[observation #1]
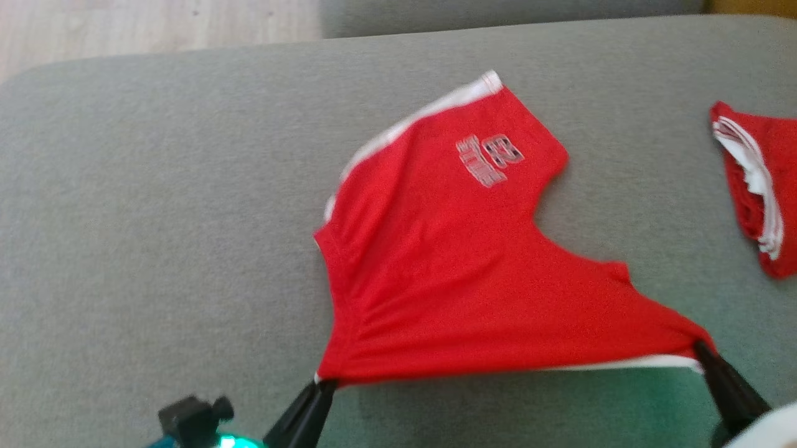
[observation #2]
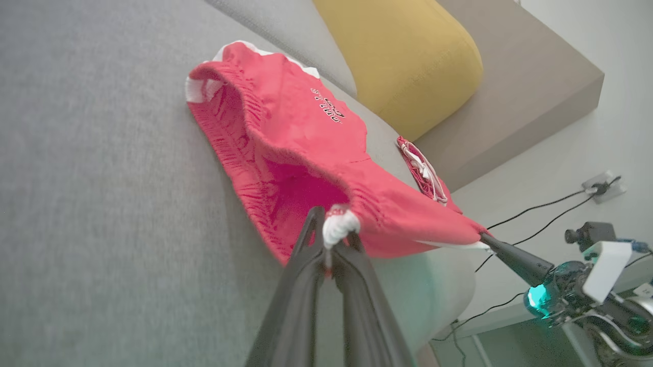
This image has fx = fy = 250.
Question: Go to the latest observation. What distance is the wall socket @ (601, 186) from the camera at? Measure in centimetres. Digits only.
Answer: 76.1

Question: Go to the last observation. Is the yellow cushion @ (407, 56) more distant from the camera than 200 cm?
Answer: No

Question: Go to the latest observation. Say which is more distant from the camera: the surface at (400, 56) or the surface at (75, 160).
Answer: surface at (400, 56)

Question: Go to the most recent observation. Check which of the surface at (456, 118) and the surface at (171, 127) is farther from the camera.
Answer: surface at (456, 118)

